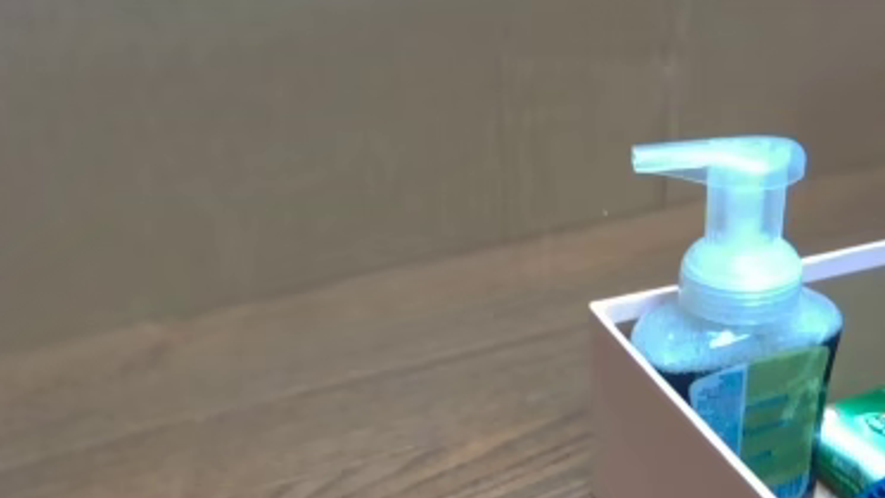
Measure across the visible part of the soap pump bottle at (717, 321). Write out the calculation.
True size ~ 7.5 cm
Edge pixels: (639, 320), (841, 323)
Size in the image = sqrt((841 - 639)**2 + (323 - 320)**2) = 202 px
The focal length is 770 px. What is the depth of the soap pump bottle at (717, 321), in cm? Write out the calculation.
Depth = focal length * true size / size in the image = 770 * 7.5 / 202 = 28.6 cm
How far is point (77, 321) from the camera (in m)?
0.596
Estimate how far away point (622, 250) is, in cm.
60.9
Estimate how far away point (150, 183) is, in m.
0.564
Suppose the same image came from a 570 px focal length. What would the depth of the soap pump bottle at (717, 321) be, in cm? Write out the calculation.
Depth = focal length * true size / size in the image = 570 * 7.5 / 202 = 21.2 cm
